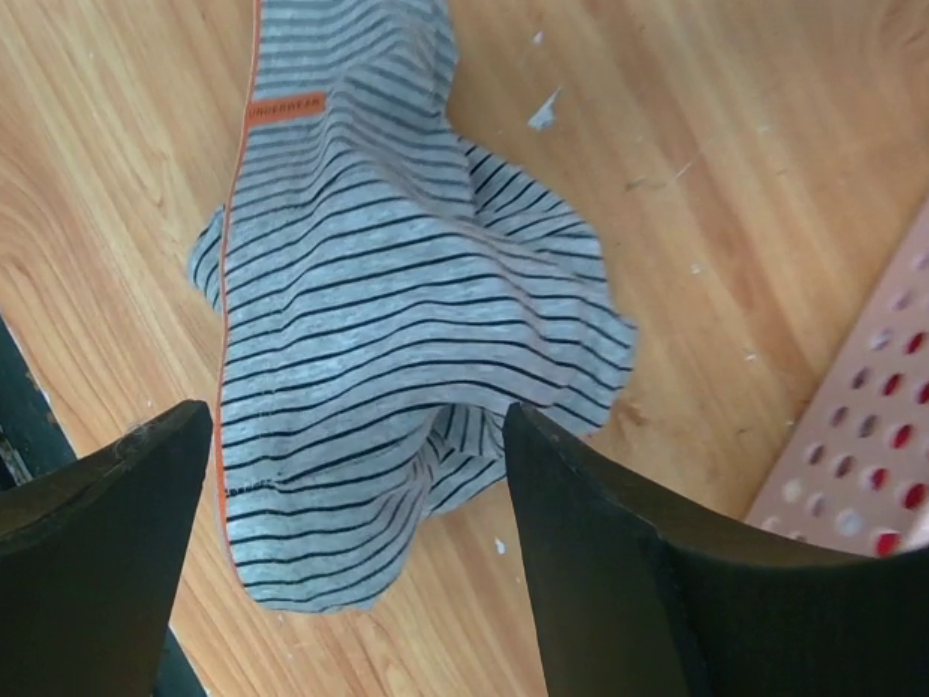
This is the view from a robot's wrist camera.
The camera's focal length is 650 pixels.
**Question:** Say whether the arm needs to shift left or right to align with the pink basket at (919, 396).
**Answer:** right

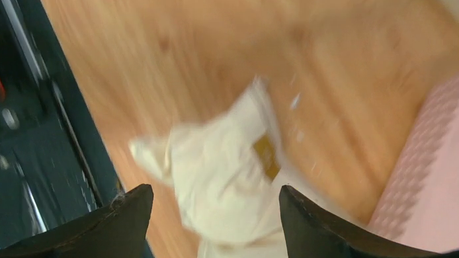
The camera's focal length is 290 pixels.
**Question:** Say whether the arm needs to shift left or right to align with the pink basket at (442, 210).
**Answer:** right

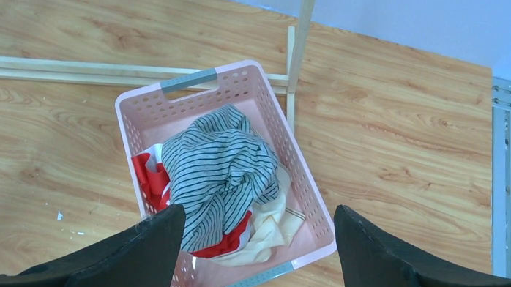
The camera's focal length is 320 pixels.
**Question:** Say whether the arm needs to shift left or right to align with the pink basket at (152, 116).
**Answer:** left

